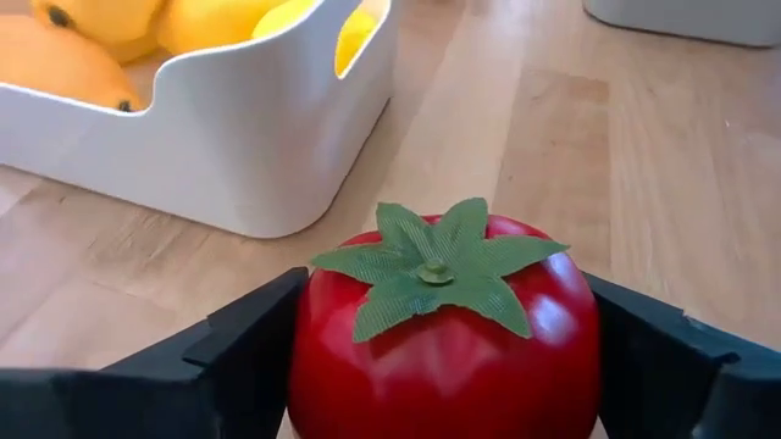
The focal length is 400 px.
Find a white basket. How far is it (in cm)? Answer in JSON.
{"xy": [234, 154], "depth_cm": 11.4}
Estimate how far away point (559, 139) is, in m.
0.187
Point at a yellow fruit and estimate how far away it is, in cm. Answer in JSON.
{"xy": [55, 62], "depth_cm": 13.9}
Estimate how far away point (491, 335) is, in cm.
6.3
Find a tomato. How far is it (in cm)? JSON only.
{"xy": [446, 378], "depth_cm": 6.0}
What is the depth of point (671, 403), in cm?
6.5
